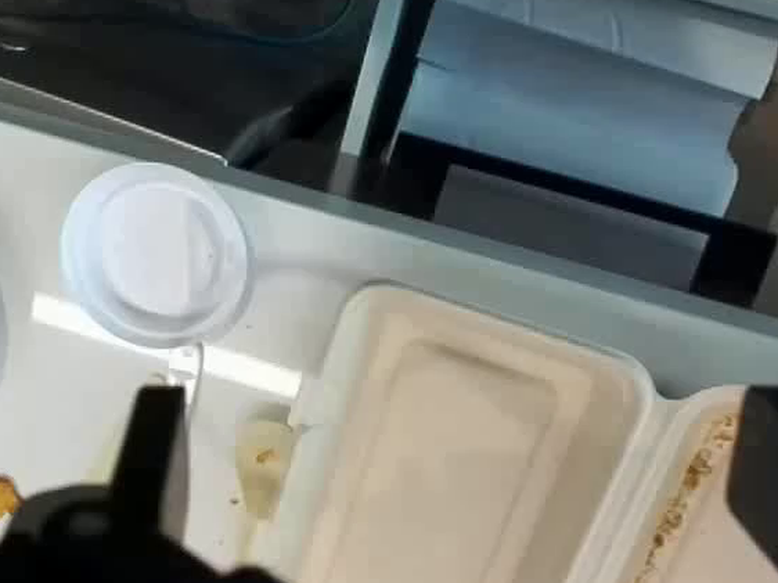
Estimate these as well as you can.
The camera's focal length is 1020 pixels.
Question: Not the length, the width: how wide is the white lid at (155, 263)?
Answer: Approx. 92 mm

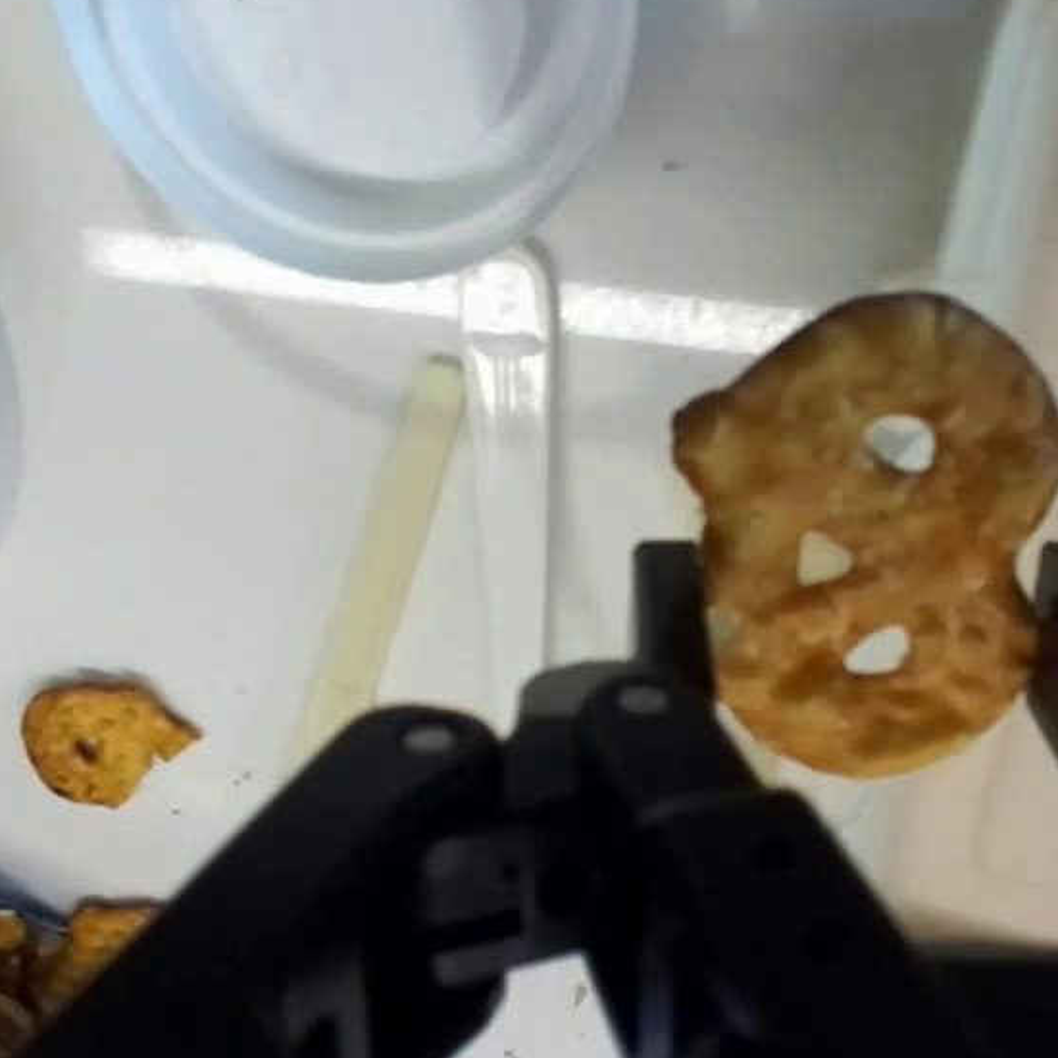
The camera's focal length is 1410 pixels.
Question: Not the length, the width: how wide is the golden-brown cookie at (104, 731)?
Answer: Approx. 28 mm

